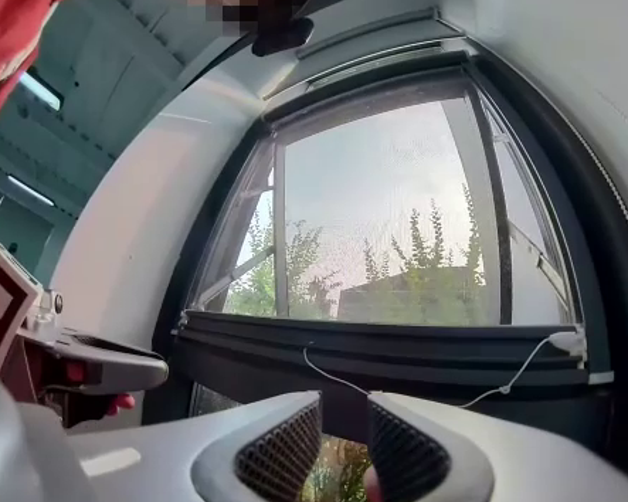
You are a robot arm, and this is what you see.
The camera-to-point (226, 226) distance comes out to 22.6 in.
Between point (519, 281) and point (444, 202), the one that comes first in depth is point (519, 281).
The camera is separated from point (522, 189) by 12.8 in.
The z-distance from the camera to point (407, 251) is 21.7 in.
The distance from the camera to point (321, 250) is 27.1 in.
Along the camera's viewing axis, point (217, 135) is 24.0 in out.
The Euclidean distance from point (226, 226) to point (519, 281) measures 28.3 in.
